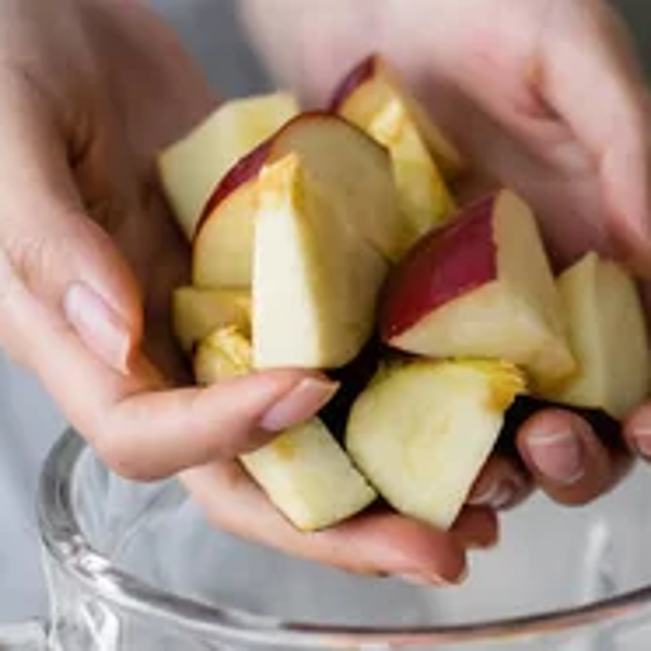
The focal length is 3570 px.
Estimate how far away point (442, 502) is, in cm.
68.7
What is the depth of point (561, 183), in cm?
82.8
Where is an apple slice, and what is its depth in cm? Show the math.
Pixel: (320, 162)
Opposite edges: (194, 236), (390, 159)
Size in pixels = sqrt((390 - 194)^2 + (236 - 159)^2) = 211 px
Real size: about 4.2 cm
Depth = focal length * real size / size in pixels = 3570 * 4.2 / 211 = 71.1 cm
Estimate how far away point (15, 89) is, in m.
0.747
